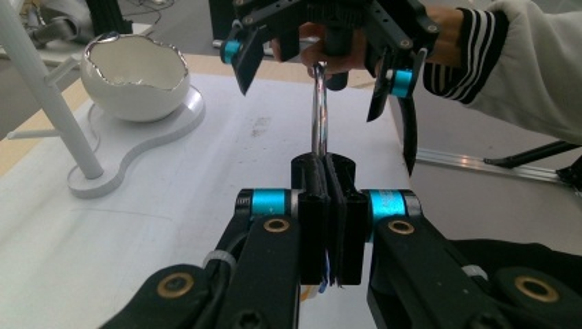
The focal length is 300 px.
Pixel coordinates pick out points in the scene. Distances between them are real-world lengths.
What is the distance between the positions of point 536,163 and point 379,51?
1.754 m

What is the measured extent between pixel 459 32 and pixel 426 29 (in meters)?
0.152

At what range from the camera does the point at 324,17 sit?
0.726ft

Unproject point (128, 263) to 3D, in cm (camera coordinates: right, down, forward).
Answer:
(-16.1, 9.8, 29.3)

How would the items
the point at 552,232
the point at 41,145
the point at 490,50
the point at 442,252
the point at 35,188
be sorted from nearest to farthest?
the point at 442,252, the point at 490,50, the point at 35,188, the point at 41,145, the point at 552,232

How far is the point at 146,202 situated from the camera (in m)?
0.346

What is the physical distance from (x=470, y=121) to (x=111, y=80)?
71.45 inches

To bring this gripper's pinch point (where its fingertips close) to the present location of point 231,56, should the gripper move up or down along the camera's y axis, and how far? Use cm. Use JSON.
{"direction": "up", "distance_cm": 8.1}

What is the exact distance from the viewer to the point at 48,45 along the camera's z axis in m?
1.916

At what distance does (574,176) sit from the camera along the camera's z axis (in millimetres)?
1387

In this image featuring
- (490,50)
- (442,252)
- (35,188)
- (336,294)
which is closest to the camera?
(442,252)

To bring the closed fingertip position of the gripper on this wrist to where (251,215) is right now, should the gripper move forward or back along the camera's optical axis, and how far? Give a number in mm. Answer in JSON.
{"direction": "back", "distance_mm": 29}

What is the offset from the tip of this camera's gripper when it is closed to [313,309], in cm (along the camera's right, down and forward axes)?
(1.1, 12.5, 15.7)

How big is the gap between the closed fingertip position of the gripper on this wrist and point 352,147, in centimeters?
33.3

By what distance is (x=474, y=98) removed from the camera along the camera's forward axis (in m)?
0.336

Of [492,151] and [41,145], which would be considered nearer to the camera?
[41,145]

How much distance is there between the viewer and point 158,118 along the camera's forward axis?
1.372ft

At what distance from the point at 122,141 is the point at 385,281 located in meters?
0.415

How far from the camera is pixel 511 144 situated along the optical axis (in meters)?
1.571

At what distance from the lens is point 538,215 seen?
1269mm

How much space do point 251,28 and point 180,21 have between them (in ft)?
7.663

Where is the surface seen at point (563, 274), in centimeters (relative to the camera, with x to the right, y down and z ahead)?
(35.3, 14.3, 38.4)

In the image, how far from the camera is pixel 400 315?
6.7 cm

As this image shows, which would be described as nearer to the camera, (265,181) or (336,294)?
(336,294)

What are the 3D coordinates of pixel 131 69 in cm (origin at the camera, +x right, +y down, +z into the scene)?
(-23.8, -14.2, 44.0)

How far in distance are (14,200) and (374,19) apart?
419 millimetres

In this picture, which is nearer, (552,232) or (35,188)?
(35,188)
